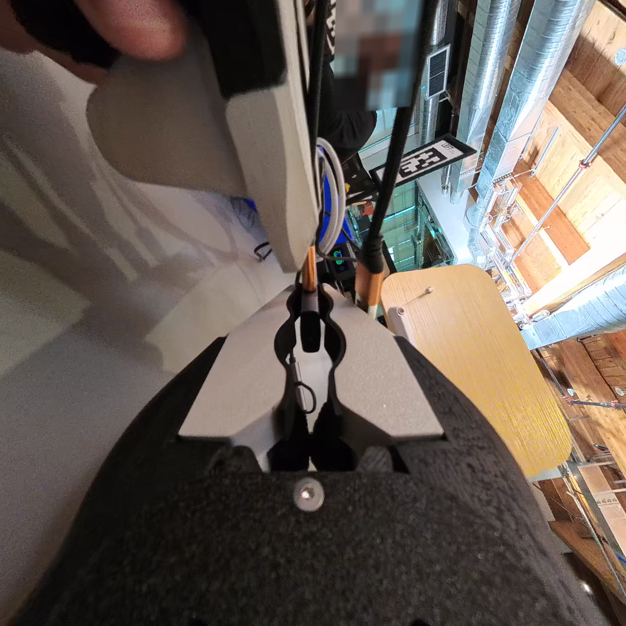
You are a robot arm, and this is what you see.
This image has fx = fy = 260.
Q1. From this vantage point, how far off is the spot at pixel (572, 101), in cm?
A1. That's 275.2 centimetres.

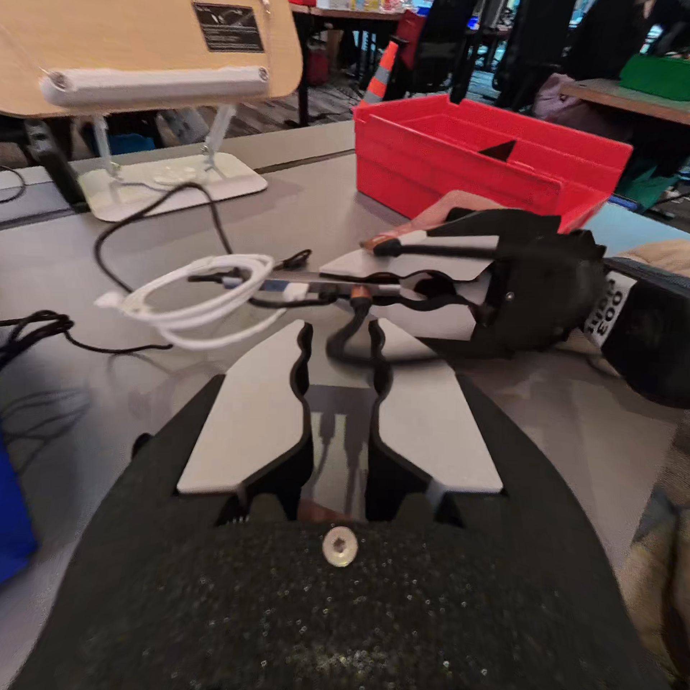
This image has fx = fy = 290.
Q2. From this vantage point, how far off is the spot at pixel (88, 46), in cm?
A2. That's 25.6 centimetres.

